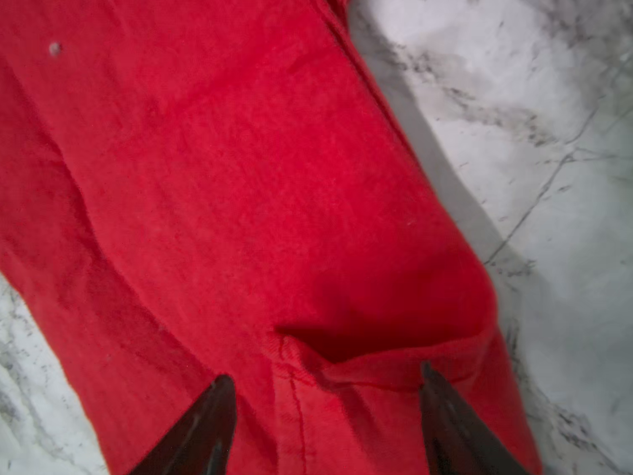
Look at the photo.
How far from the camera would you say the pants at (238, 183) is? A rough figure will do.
13 cm, roughly.

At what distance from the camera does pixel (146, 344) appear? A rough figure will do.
Its depth is about 15 cm.

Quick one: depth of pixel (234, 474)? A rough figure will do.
Somewhere near 15 cm.

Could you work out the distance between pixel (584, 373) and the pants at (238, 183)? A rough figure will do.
About 20 cm, straight-line.

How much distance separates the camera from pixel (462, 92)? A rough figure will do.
Somewhere near 14 cm.

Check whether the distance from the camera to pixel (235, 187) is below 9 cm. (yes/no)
no

